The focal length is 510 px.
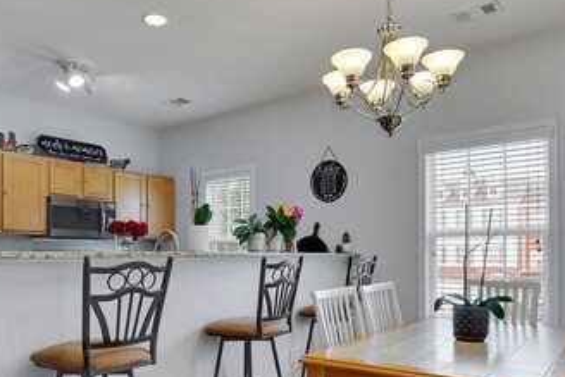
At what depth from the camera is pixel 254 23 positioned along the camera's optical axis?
3.62 m

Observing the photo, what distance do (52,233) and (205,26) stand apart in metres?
2.59

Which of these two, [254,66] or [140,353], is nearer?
[140,353]

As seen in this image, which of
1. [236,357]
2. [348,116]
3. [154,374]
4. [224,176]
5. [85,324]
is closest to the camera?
[85,324]

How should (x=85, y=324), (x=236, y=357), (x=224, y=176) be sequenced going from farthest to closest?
1. (x=224, y=176)
2. (x=236, y=357)
3. (x=85, y=324)

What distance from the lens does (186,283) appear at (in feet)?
9.48

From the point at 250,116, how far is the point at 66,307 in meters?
3.58

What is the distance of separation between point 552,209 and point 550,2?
4.35ft

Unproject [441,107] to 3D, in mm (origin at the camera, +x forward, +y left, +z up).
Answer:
(4284, -1252, 616)

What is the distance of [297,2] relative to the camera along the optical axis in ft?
11.0

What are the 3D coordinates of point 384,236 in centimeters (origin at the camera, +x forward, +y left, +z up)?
(448, -88, -44)

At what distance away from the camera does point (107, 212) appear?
5.29m

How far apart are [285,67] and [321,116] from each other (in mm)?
749

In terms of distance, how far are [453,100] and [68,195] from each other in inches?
143

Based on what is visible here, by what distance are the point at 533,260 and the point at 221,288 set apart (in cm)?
226

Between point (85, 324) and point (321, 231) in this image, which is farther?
point (321, 231)

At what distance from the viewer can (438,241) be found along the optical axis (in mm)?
4183

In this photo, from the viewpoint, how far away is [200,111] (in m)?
5.61

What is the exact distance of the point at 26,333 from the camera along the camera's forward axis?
2112mm

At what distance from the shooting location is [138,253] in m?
2.36

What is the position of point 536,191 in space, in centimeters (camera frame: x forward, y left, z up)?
(381, -180, -5)

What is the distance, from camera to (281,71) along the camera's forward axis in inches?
178

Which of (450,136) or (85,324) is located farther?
(450,136)
